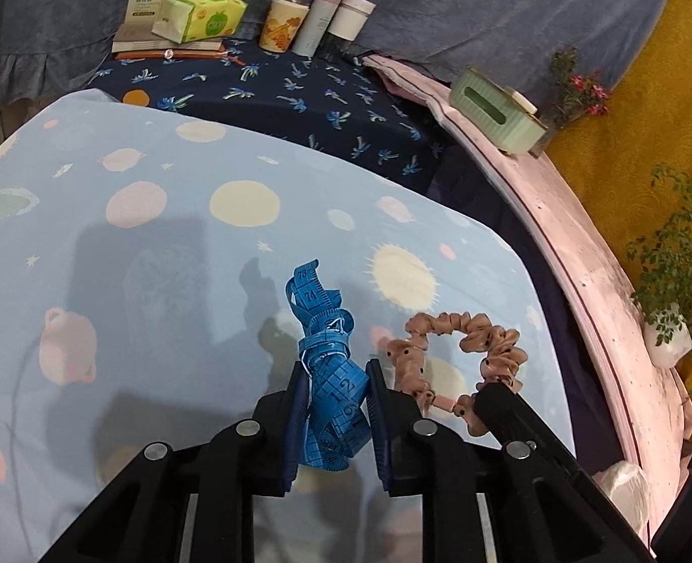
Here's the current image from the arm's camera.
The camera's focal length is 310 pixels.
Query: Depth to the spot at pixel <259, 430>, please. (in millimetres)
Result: Roughly 71 millimetres
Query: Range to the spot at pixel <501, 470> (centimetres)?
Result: Roughly 6.1 centimetres
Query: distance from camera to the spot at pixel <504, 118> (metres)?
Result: Roughly 0.482 metres
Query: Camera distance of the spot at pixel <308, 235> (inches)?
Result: Roughly 8.9 inches
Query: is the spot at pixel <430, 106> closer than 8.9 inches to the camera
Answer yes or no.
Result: No
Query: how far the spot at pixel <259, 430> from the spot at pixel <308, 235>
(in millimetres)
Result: Roughly 172 millimetres
